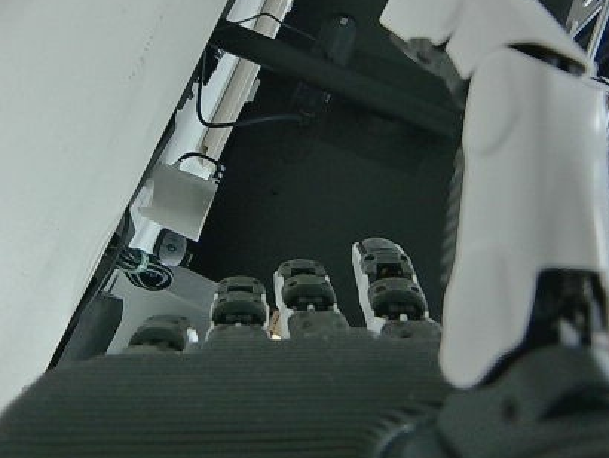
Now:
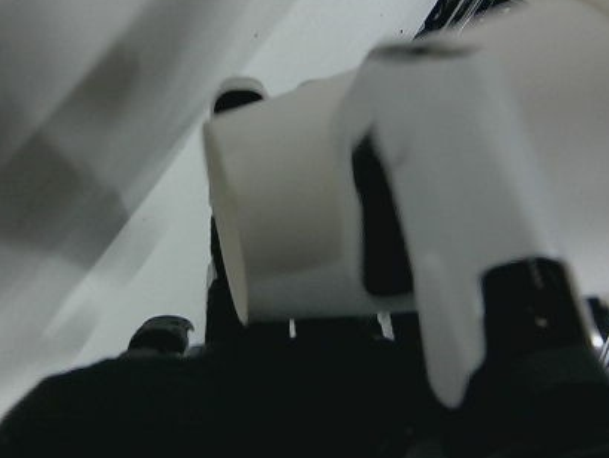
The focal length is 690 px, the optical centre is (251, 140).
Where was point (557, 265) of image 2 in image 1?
on the gripper
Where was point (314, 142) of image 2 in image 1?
out of view
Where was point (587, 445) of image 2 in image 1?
on the gripper
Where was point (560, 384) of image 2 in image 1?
on the gripper
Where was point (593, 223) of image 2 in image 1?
out of view
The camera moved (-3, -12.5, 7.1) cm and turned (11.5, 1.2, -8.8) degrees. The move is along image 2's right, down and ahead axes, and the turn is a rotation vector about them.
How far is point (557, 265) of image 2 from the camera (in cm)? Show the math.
Same point in image 1: it moves with the camera, so can't triangulate
Depth ≈ 8.3 cm
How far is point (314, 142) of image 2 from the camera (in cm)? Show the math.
Same point in image 1: out of view, so can't triangulate
Depth ≈ 12.1 cm
